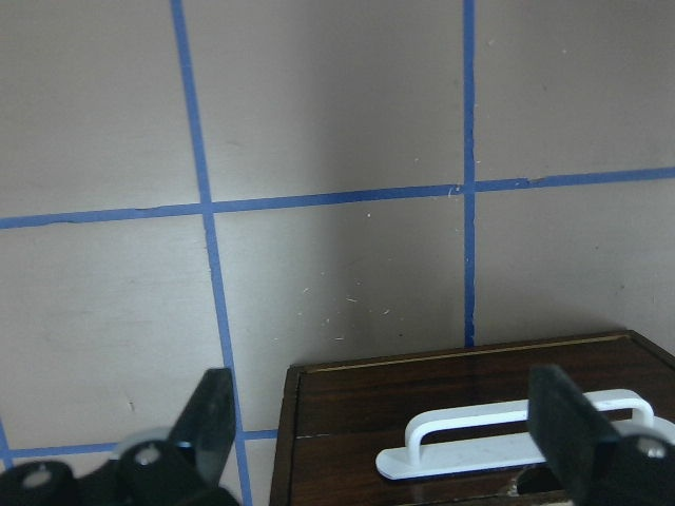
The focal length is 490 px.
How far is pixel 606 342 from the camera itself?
47.5 cm

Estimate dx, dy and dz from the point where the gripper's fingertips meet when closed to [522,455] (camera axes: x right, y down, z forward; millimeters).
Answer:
(108, 100, 175)

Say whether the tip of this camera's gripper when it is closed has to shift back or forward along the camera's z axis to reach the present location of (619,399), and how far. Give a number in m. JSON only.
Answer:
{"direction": "forward", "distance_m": 0.164}

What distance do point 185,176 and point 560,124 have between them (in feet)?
1.10

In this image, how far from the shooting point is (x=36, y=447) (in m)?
0.50

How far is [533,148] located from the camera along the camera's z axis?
1.454 ft

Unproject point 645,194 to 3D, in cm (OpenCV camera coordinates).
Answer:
(27.9, -5.3, 45.8)

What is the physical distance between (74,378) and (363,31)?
16.65 inches

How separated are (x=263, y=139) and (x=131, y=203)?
0.433ft

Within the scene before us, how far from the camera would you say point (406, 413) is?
39.5cm

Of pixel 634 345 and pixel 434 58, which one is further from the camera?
pixel 634 345

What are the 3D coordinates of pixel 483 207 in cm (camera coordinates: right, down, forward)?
(12.7, -4.1, 45.5)

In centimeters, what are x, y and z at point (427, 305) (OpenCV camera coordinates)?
(7.9, 5.2, 47.6)

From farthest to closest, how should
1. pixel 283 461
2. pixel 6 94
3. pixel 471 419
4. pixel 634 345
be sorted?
pixel 634 345 > pixel 6 94 > pixel 283 461 > pixel 471 419

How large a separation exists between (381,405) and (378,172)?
20.2cm

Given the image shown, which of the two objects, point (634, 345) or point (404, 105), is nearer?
point (404, 105)

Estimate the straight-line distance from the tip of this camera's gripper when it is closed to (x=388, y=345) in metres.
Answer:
0.33

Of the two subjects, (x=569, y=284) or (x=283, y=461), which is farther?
(x=569, y=284)

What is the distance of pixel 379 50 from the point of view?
417mm

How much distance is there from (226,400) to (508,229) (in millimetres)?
380

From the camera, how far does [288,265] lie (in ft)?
1.51

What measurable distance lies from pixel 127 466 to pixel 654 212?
1.646 ft

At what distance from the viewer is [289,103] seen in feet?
1.40

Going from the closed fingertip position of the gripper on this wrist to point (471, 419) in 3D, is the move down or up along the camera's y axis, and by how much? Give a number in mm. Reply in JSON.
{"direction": "down", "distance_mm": 73}

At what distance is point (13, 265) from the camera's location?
45.1 centimetres

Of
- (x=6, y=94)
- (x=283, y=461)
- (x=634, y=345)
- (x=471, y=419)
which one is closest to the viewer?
(x=471, y=419)

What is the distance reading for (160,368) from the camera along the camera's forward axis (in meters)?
0.48
